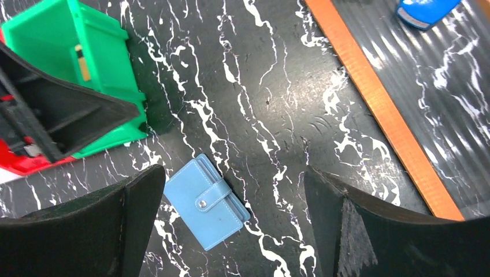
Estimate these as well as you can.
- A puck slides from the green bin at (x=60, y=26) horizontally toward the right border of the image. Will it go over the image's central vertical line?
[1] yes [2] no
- [1]
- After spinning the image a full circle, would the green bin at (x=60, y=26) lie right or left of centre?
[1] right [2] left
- [2]
